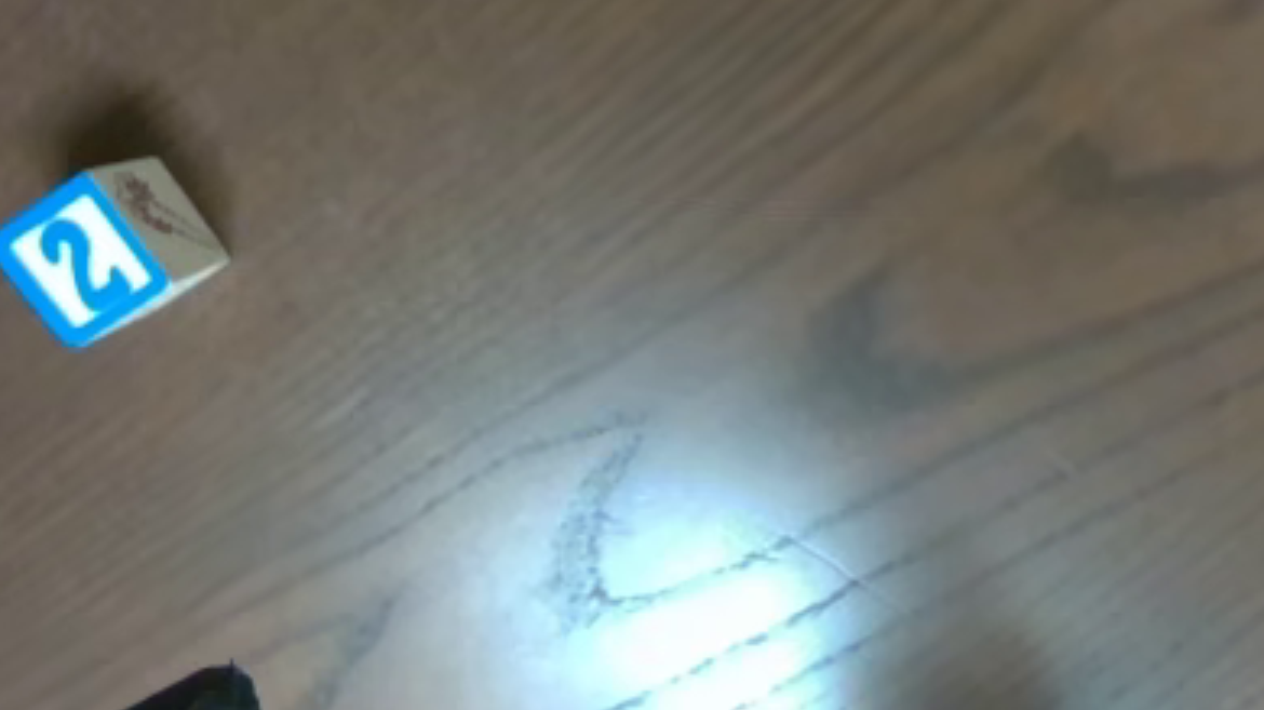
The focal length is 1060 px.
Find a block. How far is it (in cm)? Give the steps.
Pixel: (108, 248)
Edge pixels: (31, 300), (187, 196)
Apparent size = √((187 − 31)² + (300 − 196)²) = 187 px
Physical size ≈ 4.0 cm
Distance = focal length × physical size / apparent size = 1060 × 4.0 / 187 = 22.7 cm
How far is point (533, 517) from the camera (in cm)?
28.1
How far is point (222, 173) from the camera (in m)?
0.25
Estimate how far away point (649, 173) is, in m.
0.26
